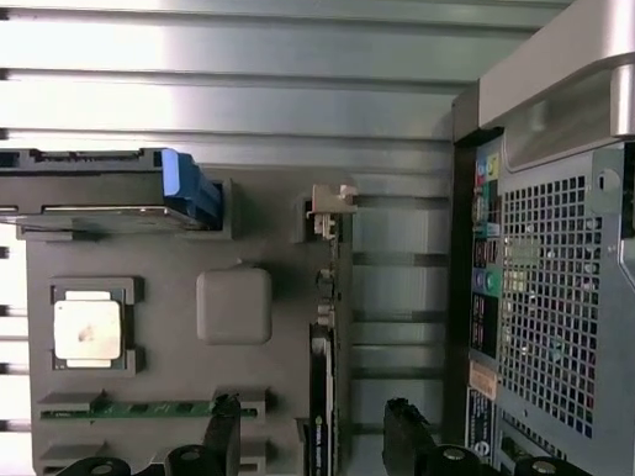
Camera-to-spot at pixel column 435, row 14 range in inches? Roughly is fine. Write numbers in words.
Fourteen inches.

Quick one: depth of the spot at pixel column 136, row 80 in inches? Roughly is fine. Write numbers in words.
Thirteen inches.

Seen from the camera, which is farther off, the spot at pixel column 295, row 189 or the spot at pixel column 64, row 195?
The spot at pixel column 295, row 189.

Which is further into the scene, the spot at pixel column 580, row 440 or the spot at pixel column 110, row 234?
The spot at pixel column 110, row 234.

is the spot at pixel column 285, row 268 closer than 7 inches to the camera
No.

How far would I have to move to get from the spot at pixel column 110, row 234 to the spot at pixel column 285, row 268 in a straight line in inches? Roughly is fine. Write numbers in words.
Five inches.

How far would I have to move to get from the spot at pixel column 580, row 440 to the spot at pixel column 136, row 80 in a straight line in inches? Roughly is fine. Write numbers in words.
Thirteen inches.

